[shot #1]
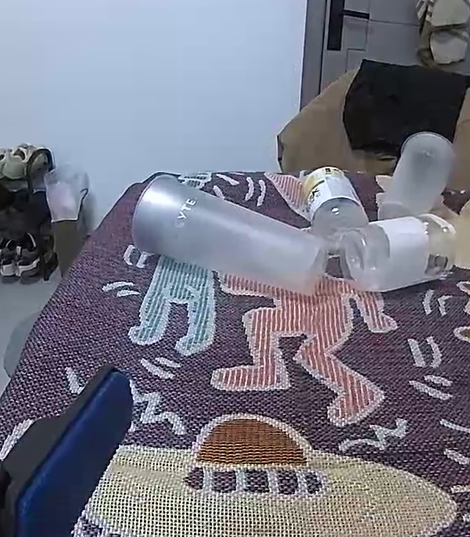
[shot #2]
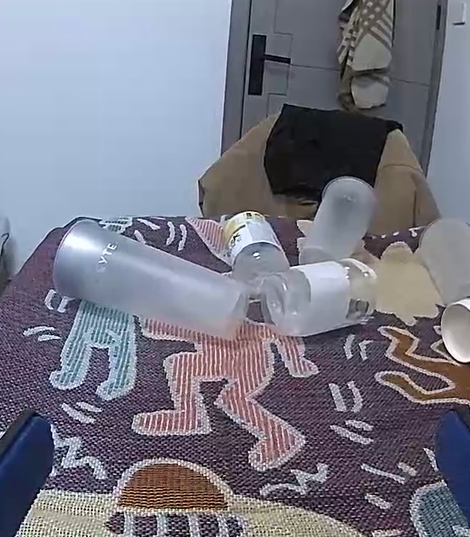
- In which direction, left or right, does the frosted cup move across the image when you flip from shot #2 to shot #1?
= right
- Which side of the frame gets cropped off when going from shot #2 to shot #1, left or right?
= right
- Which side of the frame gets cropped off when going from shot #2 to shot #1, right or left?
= right
